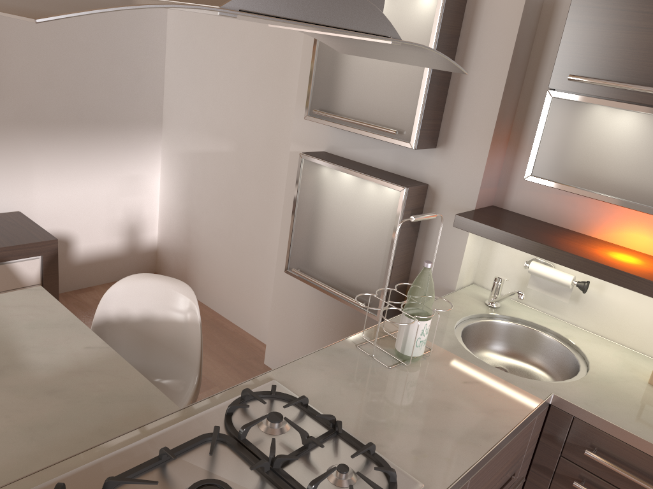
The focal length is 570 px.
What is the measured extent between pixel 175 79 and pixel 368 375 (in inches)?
107

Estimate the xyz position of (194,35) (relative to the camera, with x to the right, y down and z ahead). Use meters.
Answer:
(-0.80, -1.28, 3.45)

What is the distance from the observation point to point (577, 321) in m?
2.16

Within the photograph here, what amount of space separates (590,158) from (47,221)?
3074mm

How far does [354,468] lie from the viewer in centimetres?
126

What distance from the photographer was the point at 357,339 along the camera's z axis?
5.99 feet

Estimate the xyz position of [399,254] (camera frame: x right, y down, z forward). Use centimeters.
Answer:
(30, 4, 235)

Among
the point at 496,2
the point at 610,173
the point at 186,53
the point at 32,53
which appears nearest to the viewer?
the point at 610,173

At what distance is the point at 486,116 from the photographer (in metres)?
2.12

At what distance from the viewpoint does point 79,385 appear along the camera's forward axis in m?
1.64

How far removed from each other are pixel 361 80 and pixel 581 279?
1151 millimetres

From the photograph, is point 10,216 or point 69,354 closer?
point 69,354

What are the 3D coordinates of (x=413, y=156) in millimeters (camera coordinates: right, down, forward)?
(364, -369, 2362)

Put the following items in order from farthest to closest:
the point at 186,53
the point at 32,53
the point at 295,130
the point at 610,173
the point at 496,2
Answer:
1. the point at 186,53
2. the point at 32,53
3. the point at 295,130
4. the point at 496,2
5. the point at 610,173

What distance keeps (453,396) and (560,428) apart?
37 centimetres

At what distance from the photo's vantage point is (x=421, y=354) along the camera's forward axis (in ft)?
5.68

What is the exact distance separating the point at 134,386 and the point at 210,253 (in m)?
2.08

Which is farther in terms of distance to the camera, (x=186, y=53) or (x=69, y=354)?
(x=186, y=53)

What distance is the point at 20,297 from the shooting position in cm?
207

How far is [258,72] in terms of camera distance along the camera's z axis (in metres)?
3.13

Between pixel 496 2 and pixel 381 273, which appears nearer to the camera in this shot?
pixel 496 2

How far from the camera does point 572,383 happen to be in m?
1.76

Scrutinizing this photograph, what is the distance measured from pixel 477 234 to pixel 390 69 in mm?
721
